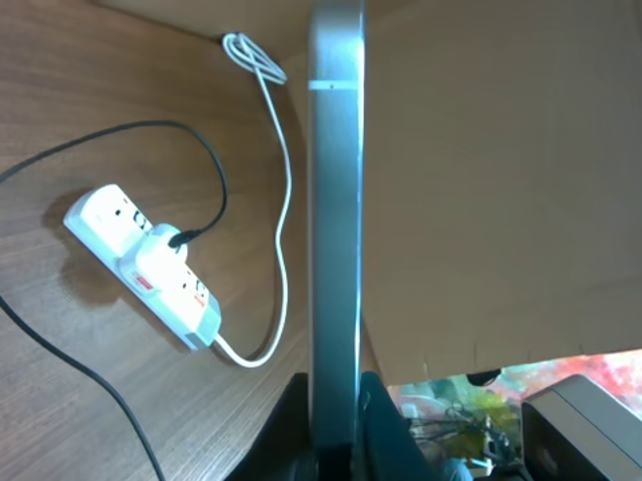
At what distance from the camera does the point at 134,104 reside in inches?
20.44

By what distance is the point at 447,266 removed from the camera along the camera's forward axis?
895 millimetres

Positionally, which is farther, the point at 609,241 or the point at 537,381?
the point at 537,381

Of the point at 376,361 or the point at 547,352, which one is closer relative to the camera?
the point at 547,352

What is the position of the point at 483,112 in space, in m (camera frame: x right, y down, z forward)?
(0.310, -0.244, 0.813)

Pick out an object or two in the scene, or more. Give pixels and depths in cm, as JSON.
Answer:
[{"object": "brown cardboard panel", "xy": [524, 159], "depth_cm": 80.7}, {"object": "phone", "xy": [337, 201], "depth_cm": 6.4}, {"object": "socket", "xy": [145, 261], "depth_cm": 40.6}]

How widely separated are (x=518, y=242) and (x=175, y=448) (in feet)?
2.30

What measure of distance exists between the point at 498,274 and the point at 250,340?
532 mm

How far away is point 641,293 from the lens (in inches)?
31.32

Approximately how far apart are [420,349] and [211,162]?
61.9 centimetres

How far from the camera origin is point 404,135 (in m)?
0.87

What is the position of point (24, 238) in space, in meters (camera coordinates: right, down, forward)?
(-0.246, -0.002, 0.367)

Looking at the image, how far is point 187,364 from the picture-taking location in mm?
493

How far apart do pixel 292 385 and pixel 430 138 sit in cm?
83.3

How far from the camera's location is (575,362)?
2.22 metres

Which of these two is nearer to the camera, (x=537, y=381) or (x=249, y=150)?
(x=249, y=150)

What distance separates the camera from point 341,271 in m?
0.07

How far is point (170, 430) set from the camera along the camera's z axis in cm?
45.0
